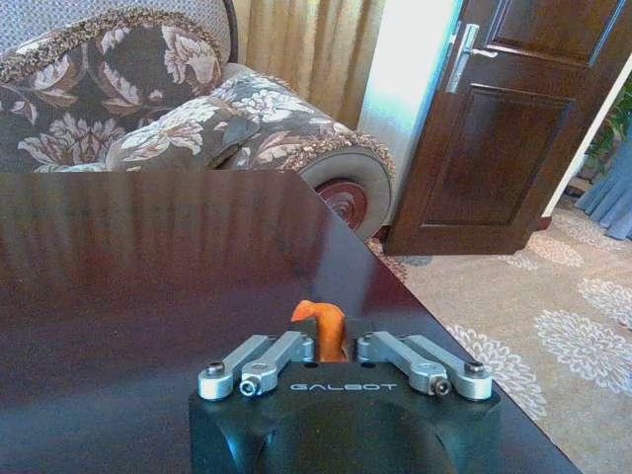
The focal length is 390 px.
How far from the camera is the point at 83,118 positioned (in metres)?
1.051

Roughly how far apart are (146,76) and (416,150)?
3.496 feet

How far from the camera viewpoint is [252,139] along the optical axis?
35.89 inches

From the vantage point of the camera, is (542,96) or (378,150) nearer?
(378,150)

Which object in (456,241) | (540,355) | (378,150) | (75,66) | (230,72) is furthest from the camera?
(456,241)

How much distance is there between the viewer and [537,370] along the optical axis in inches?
54.40

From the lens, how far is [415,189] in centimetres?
170.6

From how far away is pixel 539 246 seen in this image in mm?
2238

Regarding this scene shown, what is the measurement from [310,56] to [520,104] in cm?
108.3

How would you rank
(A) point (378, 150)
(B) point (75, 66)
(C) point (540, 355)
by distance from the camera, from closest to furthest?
(A) point (378, 150), (B) point (75, 66), (C) point (540, 355)

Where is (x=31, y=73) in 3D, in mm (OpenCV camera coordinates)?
(-726, -430, 991)

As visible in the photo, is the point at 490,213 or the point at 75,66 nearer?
the point at 75,66

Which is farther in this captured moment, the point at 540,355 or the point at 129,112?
the point at 540,355

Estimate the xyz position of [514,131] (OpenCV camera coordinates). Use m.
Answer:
(0.876, -0.464, 1.654)

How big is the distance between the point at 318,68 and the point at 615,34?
4.408 feet

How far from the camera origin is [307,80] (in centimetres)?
212.7

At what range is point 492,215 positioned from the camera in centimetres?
189.7

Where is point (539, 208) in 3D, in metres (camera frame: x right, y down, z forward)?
(1.168, -0.156, 1.965)

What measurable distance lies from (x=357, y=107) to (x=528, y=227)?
1224mm

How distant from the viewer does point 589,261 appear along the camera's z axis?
219.3 centimetres

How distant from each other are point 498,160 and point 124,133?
1503mm

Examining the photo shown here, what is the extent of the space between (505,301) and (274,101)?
134.4cm

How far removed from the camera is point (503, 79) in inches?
59.24
